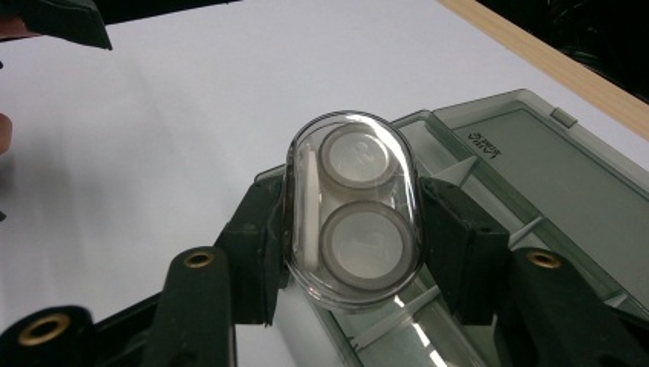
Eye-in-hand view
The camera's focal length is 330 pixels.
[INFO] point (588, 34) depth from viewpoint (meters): 1.461
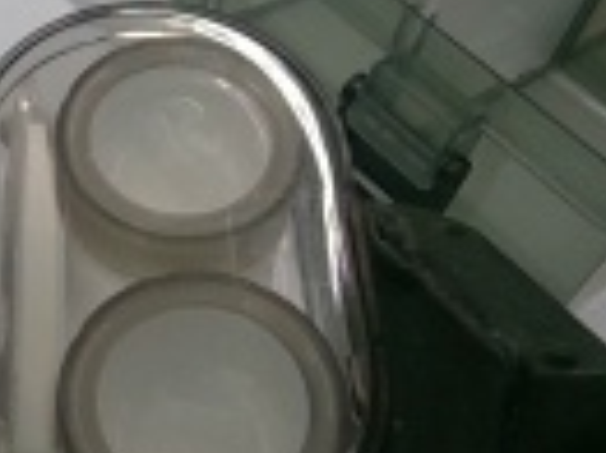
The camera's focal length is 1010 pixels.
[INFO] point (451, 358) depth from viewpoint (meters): 0.082
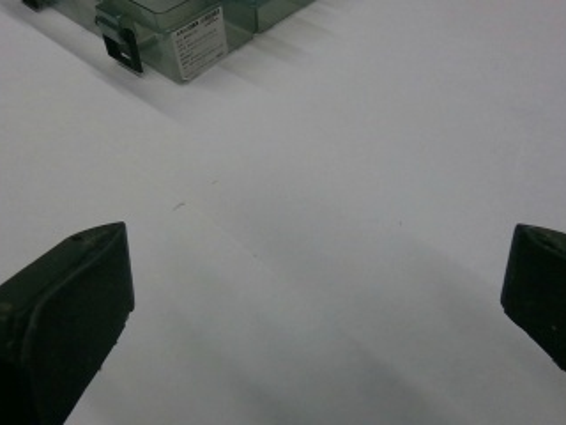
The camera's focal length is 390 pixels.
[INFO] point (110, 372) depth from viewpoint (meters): 0.128
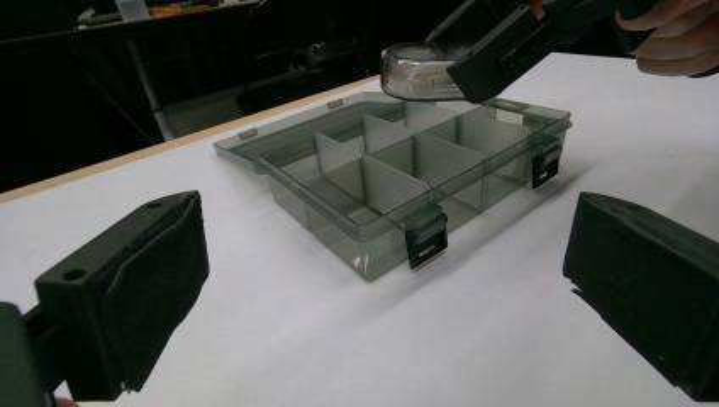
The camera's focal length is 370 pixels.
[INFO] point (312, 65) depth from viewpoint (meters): 1.650
